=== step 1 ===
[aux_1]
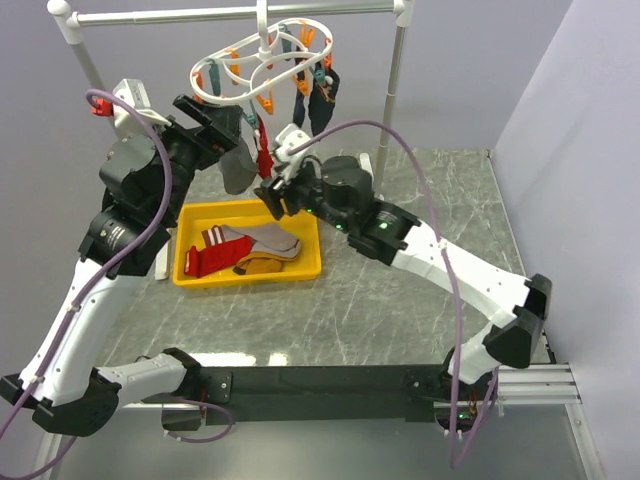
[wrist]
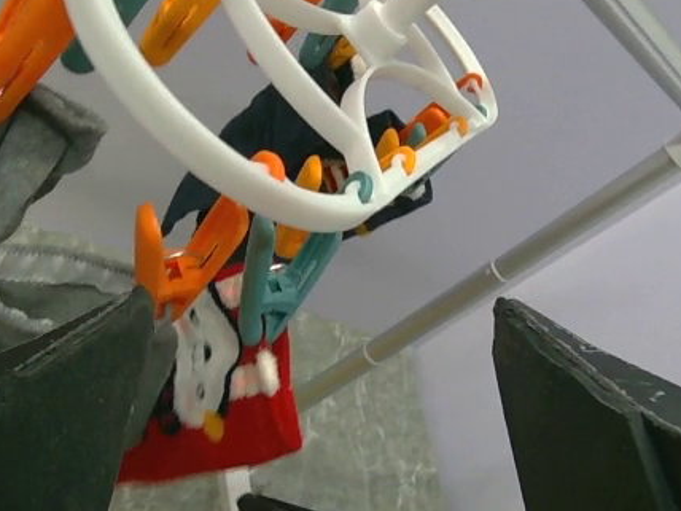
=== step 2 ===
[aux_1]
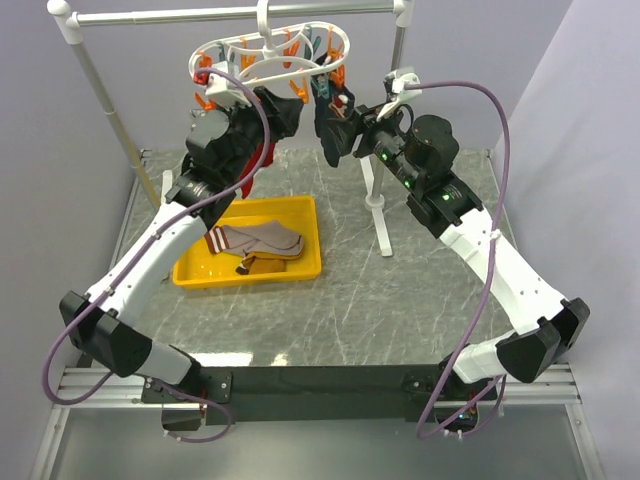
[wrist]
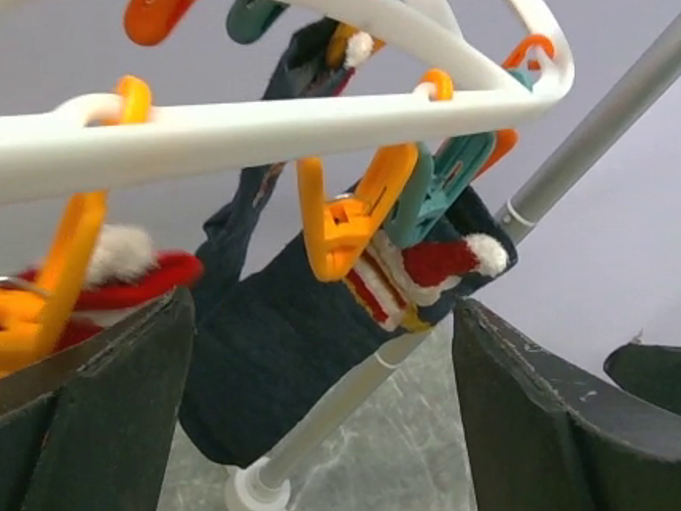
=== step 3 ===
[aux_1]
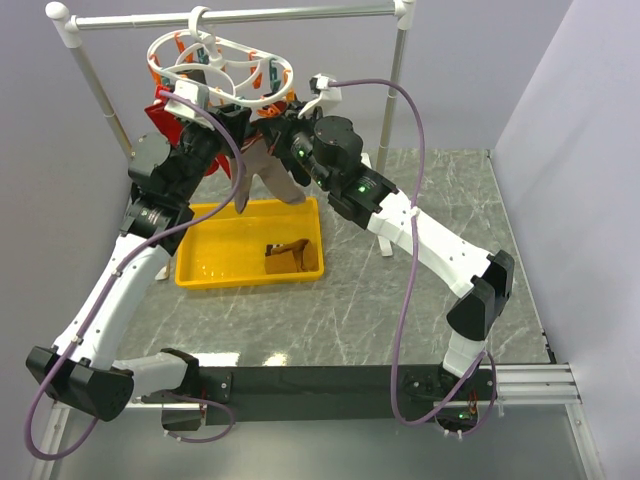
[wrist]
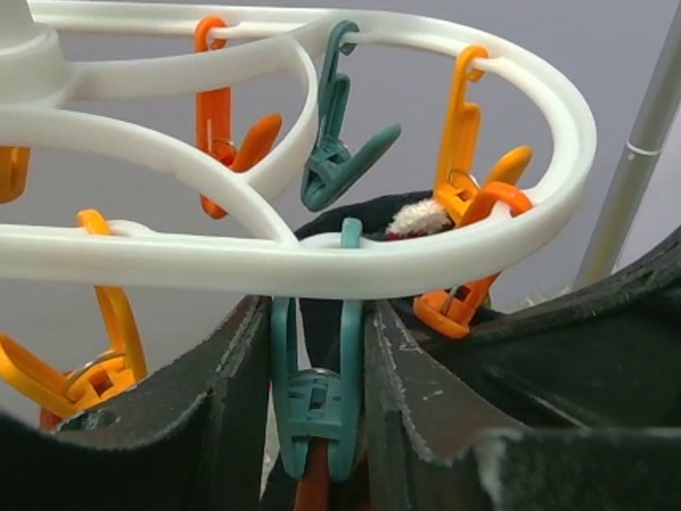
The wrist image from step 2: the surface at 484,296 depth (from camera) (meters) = 0.925
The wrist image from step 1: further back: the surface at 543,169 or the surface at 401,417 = surface at 401,417
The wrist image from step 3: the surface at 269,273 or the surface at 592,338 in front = surface at 269,273
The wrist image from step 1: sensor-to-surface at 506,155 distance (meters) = 0.769
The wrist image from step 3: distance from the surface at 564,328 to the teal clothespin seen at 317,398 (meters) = 0.065
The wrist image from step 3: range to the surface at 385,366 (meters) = 0.099
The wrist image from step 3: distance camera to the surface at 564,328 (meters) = 0.156
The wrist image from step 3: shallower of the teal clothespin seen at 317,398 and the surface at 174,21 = teal clothespin seen at 317,398
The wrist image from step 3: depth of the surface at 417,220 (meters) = 0.208
